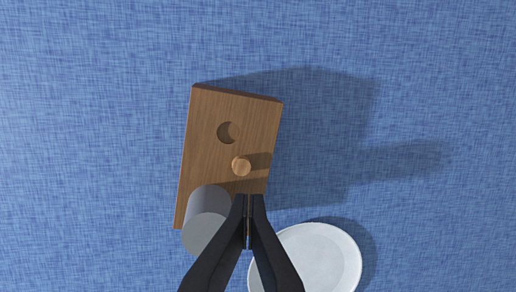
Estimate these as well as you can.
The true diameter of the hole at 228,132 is 0.7 inches.
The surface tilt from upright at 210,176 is 90°.
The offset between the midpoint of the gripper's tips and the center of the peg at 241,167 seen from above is 0.3 inches.
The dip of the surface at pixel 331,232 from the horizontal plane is 19°.
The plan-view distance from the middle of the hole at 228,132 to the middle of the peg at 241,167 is 1.1 inches.
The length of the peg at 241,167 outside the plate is 0.3 inches.
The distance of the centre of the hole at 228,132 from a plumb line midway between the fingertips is 0.8 inches.
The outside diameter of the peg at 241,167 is 0.6 inches.
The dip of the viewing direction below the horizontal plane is 72°.
